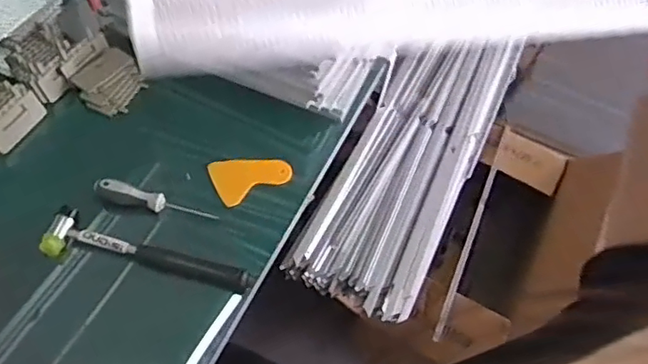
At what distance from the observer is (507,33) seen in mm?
567

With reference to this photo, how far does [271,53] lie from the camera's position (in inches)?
28.80

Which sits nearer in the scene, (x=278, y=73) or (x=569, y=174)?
(x=278, y=73)

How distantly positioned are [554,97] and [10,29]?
1.322m

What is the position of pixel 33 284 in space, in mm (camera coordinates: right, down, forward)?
(-546, 192, 1013)

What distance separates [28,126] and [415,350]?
722 millimetres

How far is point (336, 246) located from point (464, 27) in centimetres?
37.0

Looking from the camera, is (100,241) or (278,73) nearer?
(100,241)

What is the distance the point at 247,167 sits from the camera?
737 millimetres

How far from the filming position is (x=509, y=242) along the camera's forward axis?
46.24 inches

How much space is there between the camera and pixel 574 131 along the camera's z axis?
1.560m

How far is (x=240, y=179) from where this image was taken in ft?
2.393

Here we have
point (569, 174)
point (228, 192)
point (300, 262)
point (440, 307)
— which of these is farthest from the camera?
point (569, 174)

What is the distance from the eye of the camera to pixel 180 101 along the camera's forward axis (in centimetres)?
95.2

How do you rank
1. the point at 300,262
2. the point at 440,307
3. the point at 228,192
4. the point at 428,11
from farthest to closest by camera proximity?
the point at 440,307
the point at 300,262
the point at 228,192
the point at 428,11

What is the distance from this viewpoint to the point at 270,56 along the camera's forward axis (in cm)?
73.2

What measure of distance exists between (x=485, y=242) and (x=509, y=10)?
0.709 metres

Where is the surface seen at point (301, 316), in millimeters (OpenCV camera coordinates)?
(-50, 294, 1209)

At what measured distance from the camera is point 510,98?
167.0cm

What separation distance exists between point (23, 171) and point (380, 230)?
65.0 centimetres

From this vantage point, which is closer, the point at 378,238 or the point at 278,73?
the point at 278,73

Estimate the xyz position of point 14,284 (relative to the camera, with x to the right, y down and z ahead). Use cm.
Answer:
(-56.7, 18.8, 98.6)

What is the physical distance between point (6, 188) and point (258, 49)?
0.570m
